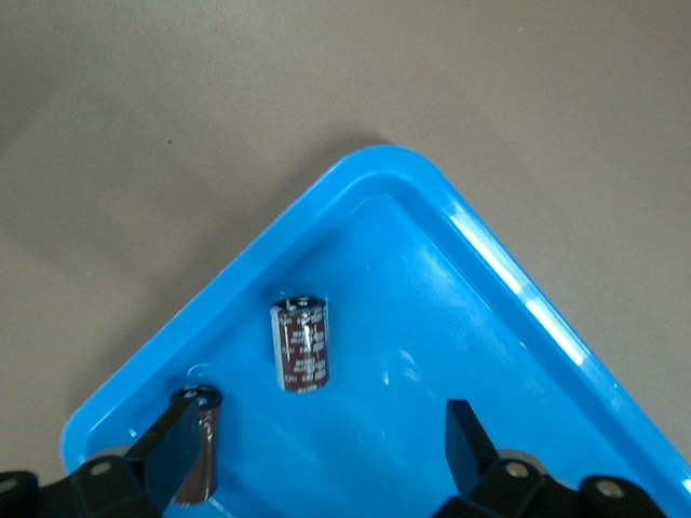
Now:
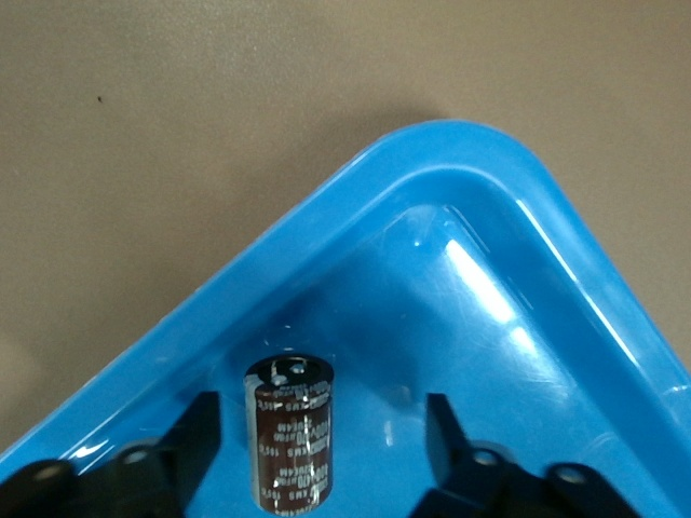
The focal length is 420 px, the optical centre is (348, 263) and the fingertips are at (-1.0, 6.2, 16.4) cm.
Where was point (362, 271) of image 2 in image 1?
[339, 239]
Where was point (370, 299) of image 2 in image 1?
[346, 257]
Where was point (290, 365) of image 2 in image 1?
[298, 301]
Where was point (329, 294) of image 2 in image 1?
[320, 254]
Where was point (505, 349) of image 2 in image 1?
[436, 285]
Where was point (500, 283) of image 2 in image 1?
[428, 243]
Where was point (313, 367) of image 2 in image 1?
[312, 301]
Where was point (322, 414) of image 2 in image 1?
[319, 327]
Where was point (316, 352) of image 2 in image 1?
[315, 294]
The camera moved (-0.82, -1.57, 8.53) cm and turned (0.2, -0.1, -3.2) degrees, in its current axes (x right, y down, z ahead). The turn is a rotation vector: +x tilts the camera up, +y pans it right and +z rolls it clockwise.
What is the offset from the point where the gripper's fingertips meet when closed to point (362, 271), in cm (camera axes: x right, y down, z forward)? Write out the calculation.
Same point in image 1: (339, 239)
Lens distortion: small
Without the rotation = (339, 239) rotated by (-0.2, 0.1, 3.2) degrees = (341, 240)
Shift in y = 240 − 271 = -31 px
Pixels from centre = 240 − 263 = -23 px
Depth = (focal length × move down − pixels from centre × move ahead) ÷ shift = (420 × (-1.57) − (-23) × 8.53) ÷ (-31) = (-659.4 − (-196.19)) ÷ (-31) = -463.21 ÷ (-31) = 14.9 cm
Right of the camera = (x − centre x) × depth ÷ focal length = (362 − 348) × 14.9 ÷ 420 = 0.5 cm
Down from the camera = (y − centre y) × depth ÷ focal length = (271 − 263) × 14.9 ÷ 420 = 0.3 cm
From the fingertips = (right, down, depth) − fingertips = (0.5, 0.3, 14.9) − (-1.0, 6.2, 16.4) = (1.5, -5.9, -1.5) cm
Is that point where the fingertips would close? no
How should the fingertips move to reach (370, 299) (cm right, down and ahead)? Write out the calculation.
Same point in image 1: (346, 257)
Lens distortion: small
Without the rotation = (346, 257) rotated by (-0.2, 0.1, 3.2) degrees = (347, 258)
Shift in y = 258 − 299 = -41 px
Pixels from centre = 258 − 263 = -5 px
Depth = (focal length × move down − pixels from centre × move ahead) ÷ shift = (420 × (-1.57) − (-5) × 8.53) ÷ (-41) = (-659.4 − (-42.65)) ÷ (-41) = -616.75 ÷ (-41) = 15.0 cm
Right of the camera = (x − centre x) × depth ÷ focal length = (370 − 348) × 15.0 ÷ 420 = 0.8 cm
Down from the camera = (y − centre y) × depth ÷ focal length = (299 − 263) × 15.0 ÷ 420 = 1.3 cm
From the fingertips = (right, down, depth) − fingertips = (0.8, 1.3, 15.0) − (-1.0, 6.2, 16.4) = (1.8, -4.9, -1.4) cm
Is that point where the fingertips would close? no
